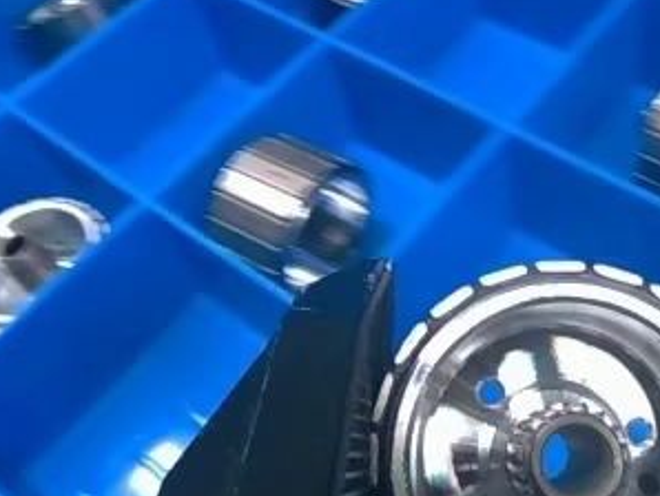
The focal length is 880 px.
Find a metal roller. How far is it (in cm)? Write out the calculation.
Location: (291, 202)
Endpoints: (225, 166), (357, 247)
Apparent size = √((357 - 225)² + (247 - 166)²) = 155 px
True size ≈ 3.7 cm
Distance = focal length × true size / apparent size = 880 × 3.7 / 155 = 21.0 cm
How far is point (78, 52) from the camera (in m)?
0.212
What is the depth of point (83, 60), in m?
0.214
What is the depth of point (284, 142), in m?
0.203
